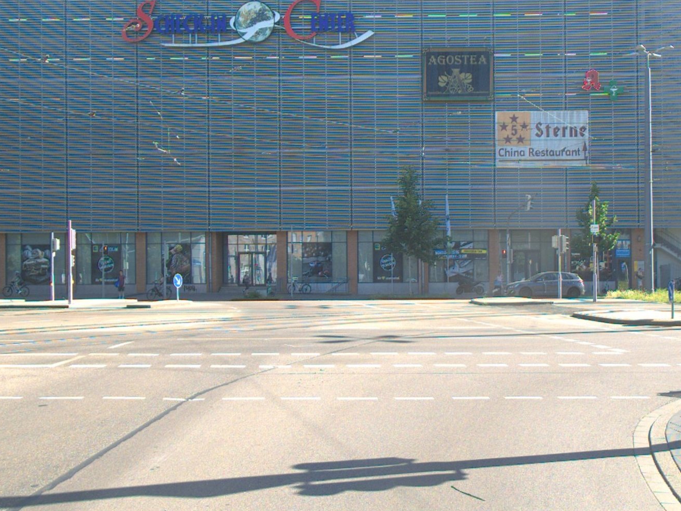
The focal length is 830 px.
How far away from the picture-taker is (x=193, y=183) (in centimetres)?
6379

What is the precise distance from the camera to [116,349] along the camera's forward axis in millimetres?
15762

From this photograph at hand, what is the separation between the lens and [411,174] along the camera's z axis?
5420 cm

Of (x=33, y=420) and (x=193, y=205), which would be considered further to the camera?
(x=193, y=205)

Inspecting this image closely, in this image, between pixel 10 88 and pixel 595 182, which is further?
pixel 10 88

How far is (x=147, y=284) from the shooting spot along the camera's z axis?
64571 millimetres

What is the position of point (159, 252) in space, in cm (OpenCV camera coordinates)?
(-1373, -20, 6477)

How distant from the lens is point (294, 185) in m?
63.2

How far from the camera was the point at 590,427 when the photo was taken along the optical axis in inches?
327

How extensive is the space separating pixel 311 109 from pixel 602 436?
2237 inches

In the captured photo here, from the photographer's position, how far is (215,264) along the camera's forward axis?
2524 inches

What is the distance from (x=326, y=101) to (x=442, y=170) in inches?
392

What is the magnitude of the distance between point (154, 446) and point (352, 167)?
56.1 m

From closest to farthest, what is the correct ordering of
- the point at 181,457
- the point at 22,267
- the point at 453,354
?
the point at 181,457 → the point at 453,354 → the point at 22,267

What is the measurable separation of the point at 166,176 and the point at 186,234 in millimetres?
4350

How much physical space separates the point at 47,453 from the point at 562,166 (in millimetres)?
58194

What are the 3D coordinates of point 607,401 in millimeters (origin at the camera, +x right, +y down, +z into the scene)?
(3235, 1689, 9904)

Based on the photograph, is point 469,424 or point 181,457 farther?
point 469,424

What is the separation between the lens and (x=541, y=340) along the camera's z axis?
1729 centimetres

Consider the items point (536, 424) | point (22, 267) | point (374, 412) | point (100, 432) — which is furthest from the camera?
point (22, 267)

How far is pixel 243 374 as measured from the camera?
1208cm

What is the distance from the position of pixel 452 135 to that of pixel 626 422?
55012 millimetres

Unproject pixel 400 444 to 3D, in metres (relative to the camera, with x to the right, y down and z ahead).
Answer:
(0.55, 1.65, 7.59)
